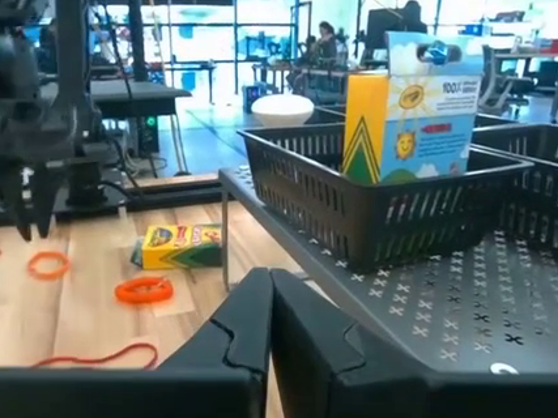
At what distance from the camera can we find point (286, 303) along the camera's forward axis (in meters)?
0.085

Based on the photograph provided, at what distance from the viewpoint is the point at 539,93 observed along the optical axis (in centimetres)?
472.0

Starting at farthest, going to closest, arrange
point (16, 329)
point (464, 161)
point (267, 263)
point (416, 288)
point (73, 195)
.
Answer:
point (73, 195) → point (267, 263) → point (16, 329) → point (464, 161) → point (416, 288)

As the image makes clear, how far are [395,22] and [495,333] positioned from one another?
14.567 ft

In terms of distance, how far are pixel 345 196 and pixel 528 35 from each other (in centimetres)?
501.7

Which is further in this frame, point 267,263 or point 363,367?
point 267,263

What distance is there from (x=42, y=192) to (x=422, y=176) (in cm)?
37.8

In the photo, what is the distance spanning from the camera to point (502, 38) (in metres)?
4.427

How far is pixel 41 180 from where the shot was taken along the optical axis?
1.365 feet

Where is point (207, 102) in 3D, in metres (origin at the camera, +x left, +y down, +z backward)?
(0.788, -1.152, -4.531)

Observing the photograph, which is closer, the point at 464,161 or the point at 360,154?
the point at 360,154

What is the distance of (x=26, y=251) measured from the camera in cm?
53.1

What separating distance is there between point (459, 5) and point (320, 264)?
16.459ft

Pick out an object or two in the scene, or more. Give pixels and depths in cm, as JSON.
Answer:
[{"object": "upright yellow box", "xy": [409, 105], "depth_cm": 21.1}]

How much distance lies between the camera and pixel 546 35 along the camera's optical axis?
4235 millimetres

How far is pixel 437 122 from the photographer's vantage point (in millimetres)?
224

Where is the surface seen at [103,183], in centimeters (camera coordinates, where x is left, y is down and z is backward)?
(28.7, -4.2, -66.6)

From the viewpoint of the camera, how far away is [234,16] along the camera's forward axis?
4257mm
